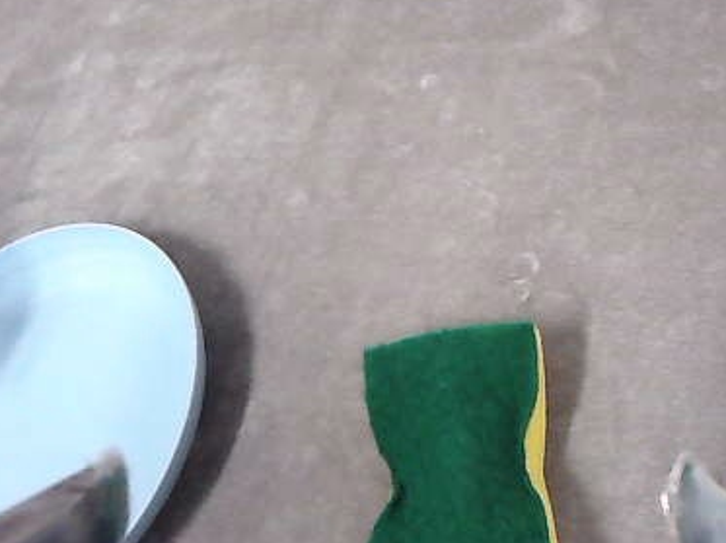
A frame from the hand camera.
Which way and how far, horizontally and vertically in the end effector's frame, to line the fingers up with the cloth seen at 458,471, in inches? The gripper should go 0.7 inches right and 3.3 inches down.
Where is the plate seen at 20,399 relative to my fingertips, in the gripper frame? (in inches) The hand-frame displacement from the fingertips to the plate seen at 20,399 is 7.3 inches left, 4.8 inches down and 10.5 inches forward.
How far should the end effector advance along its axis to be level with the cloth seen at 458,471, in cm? Around 13.8 centimetres to go.
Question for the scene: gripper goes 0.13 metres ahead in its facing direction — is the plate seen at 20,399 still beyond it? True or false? true
